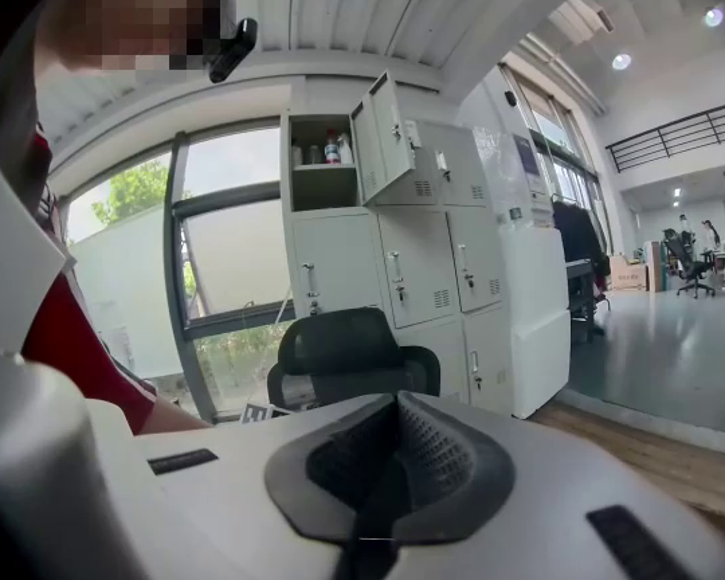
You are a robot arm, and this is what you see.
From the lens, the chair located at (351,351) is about 55 centimetres away.
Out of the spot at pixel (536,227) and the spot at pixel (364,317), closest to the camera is the spot at pixel (364,317).
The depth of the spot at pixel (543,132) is 198 centimetres.
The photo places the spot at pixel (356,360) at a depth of 55 centimetres.
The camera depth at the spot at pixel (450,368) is 76 centimetres.
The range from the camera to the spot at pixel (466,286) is 77 centimetres.
